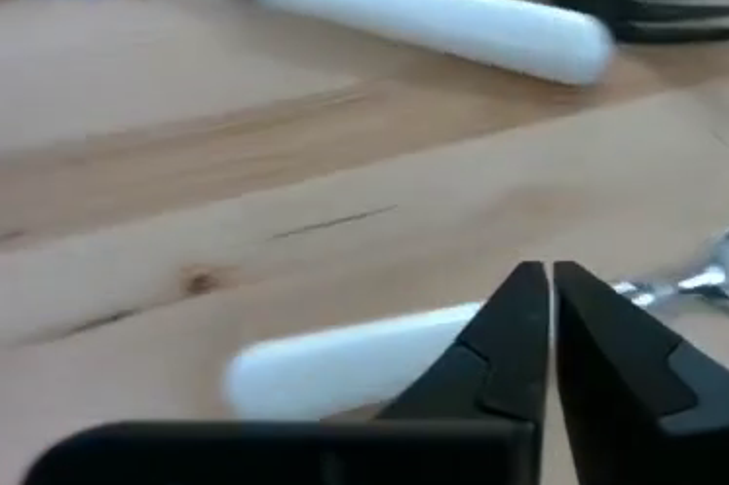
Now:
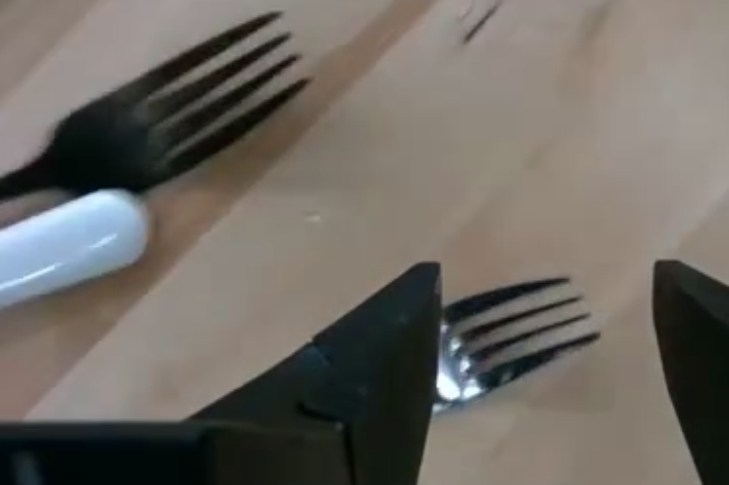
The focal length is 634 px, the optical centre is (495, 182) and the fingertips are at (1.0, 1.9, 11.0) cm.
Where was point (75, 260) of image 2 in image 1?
[541, 52]
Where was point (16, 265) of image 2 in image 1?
[495, 29]
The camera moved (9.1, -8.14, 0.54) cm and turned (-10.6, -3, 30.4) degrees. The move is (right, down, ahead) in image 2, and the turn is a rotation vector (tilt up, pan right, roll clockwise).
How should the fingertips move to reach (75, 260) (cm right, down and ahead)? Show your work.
Match in image 1: (541, 52)
Lens distortion: small
With the camera's turn undone = (541, 52) rotated by (10.6, 3, -30.4) degrees = (468, -86)
Shift in x = 468 - 75 = 393 px
Pixels from centre = 468 - 495 = -27 px
Depth = (focal length × move right - pixels from centre × move ahead) / shift = (634 × 9.1 - (-27) × 0.54) / 393 = (5769.4 - (-14.58)) / 393 = 5783.98 / 393 = 14.7 cm
Right of the camera ≈ -9.9 cm
Down from the camera ≈ 1.8 cm
From the fingertips = (right, down, depth) - fingertips = (-9.9, 1.8, 14.7) - (1.0, 1.9, 11.0) = (-10.9, -0.1, 3.7) cm
Between the fingers? no
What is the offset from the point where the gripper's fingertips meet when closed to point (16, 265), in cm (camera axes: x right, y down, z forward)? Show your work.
Match in image 1: (495, 29)
Lens distortion: small
With the camera's turn undone = (495, 29) rotated by (10.6, 3, -30.4) degrees = (414, -82)
Shift in x = 414 - 16 = 398 px
Pixels from centre = 414 - 495 = -81 px
Depth = (focal length × move right - pixels from centre × move ahead) / shift = (634 × 9.1 - (-81) × 0.54) / 398 = (5769.4 - (-43.74)) / 398 = 5813.14 / 398 = 14.6 cm
Right of the camera ≈ -11.2 cm
Down from the camera ≈ 2.0 cm
From the fingertips = (right, down, depth) - fingertips = (-11.2, 2.0, 14.6) - (1.0, 1.9, 11.0) = (-12.2, 0.1, 3.6) cm
Between the fingers? no
